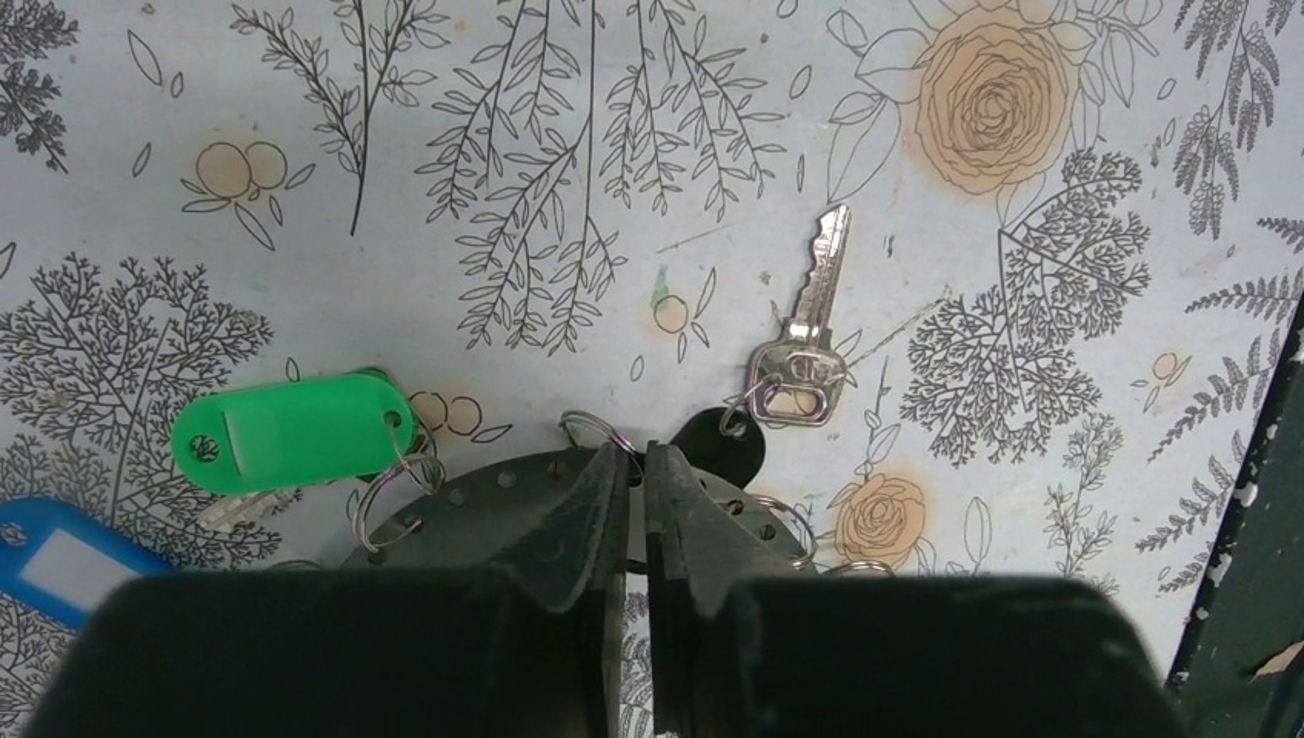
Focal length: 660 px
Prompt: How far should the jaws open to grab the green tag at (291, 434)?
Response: Somewhere near 2.2 centimeters.

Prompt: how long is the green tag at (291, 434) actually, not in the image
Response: Approximately 4.9 centimeters.

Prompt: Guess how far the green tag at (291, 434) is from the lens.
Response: I'd say 13.7 centimeters.

